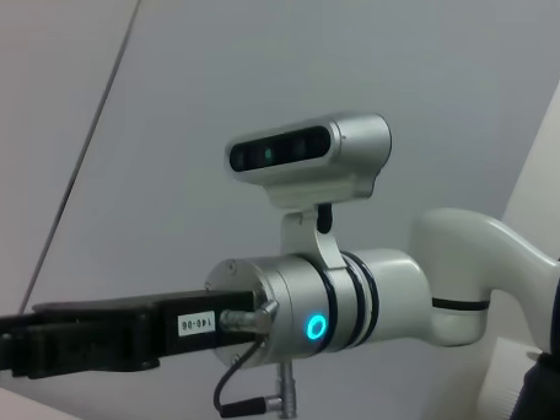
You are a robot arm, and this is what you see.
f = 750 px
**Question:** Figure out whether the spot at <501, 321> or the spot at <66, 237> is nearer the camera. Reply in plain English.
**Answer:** That would be the spot at <66, 237>.

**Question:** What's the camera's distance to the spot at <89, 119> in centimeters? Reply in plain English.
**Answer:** Depth: 68.6 cm.

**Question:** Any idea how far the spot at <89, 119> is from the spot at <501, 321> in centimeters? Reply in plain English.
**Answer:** Looks like 282.1 cm.

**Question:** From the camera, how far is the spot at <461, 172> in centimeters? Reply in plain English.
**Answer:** Depth: 69.1 cm.

